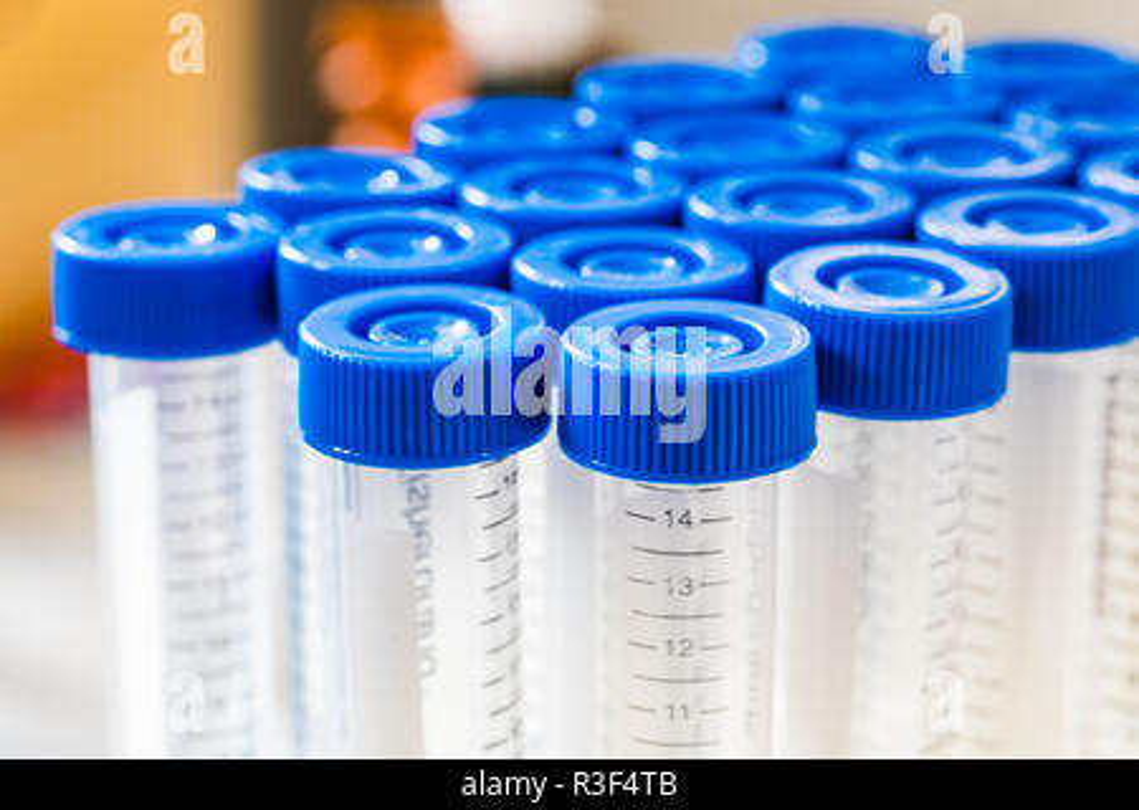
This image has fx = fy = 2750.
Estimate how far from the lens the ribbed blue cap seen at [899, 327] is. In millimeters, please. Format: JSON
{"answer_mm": 241}

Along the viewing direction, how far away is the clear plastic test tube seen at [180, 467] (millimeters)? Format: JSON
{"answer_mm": 268}

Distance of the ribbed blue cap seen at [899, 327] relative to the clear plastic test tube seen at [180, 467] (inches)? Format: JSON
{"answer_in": 2.9}

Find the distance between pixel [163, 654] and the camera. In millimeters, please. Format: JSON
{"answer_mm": 271}

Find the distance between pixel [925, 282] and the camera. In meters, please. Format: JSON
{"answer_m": 0.253}

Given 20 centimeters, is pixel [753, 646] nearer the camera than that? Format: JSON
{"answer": false}

